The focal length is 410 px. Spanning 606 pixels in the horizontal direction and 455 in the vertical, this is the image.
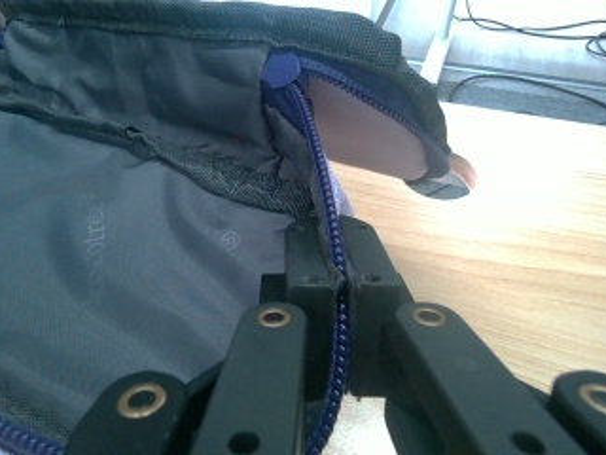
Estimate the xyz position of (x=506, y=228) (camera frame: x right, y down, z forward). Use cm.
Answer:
(11.8, 0.1, 24.2)

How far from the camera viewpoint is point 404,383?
0.228ft

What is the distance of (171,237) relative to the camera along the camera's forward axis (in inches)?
5.41

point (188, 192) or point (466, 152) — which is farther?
point (466, 152)

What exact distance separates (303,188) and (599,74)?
5.932ft

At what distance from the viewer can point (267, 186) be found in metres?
0.15

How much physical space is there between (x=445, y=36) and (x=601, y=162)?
5.217ft

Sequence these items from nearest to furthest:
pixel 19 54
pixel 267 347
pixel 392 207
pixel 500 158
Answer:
1. pixel 267 347
2. pixel 19 54
3. pixel 392 207
4. pixel 500 158

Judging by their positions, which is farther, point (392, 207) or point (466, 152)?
point (466, 152)

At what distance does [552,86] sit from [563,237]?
1.51 metres

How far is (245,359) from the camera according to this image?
6.0cm

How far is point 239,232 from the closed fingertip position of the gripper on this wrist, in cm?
3.7

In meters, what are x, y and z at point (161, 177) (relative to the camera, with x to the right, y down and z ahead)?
(-0.057, -0.020, 0.165)

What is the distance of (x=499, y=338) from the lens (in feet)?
0.65

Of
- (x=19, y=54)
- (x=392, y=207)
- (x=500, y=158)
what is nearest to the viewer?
(x=19, y=54)

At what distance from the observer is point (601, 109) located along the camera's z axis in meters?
1.37

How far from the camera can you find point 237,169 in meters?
0.16

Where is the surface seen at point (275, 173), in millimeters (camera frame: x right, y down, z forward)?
(-10, -20, 155)

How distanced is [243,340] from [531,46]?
1.97m

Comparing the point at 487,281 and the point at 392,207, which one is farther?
the point at 392,207

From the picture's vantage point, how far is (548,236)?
23.7 cm

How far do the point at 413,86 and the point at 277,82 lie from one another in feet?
0.14

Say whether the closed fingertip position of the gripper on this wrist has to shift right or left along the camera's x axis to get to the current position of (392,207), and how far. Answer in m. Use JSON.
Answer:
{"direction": "right", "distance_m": 0.050}

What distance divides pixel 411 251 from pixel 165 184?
13.9 centimetres

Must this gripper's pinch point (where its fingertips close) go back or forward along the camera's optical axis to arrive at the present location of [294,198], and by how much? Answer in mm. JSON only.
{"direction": "forward", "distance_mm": 33}

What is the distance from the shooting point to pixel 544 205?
25.2 cm

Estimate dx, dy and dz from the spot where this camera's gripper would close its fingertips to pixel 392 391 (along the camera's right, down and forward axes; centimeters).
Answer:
(1.1, 2.3, -3.9)
